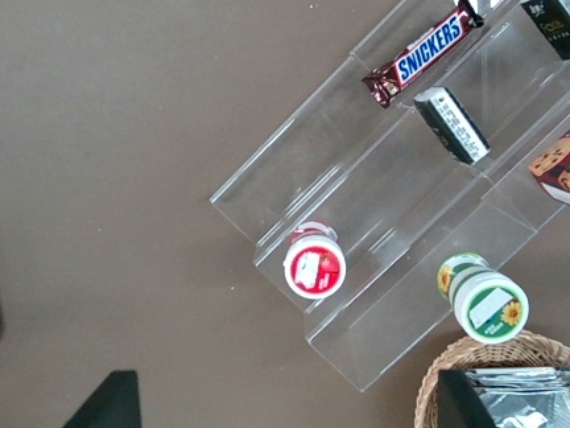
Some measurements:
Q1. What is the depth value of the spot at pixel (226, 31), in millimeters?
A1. The spot at pixel (226, 31) sits about 564 millimeters away.

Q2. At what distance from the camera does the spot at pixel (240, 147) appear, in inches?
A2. It's roughly 23 inches from the lens.

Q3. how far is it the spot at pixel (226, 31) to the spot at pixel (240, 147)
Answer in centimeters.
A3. Best guess: 13 centimeters.

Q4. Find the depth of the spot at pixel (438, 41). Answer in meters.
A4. It's 0.48 meters away.

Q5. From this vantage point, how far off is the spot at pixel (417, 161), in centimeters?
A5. Approximately 58 centimeters.

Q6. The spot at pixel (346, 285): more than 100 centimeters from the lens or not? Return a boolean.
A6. false

